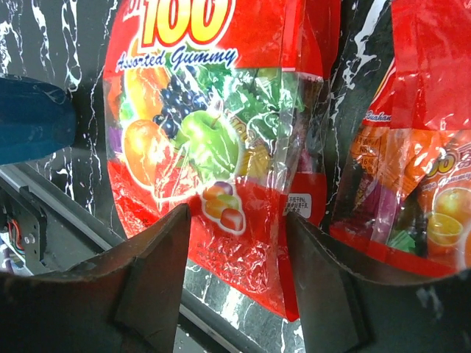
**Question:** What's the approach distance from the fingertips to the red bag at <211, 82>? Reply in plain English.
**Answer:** Along where the gripper points, the separation between its tips and the red bag at <211, 82> is 0.030 m.

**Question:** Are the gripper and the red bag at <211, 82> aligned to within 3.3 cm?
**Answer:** No

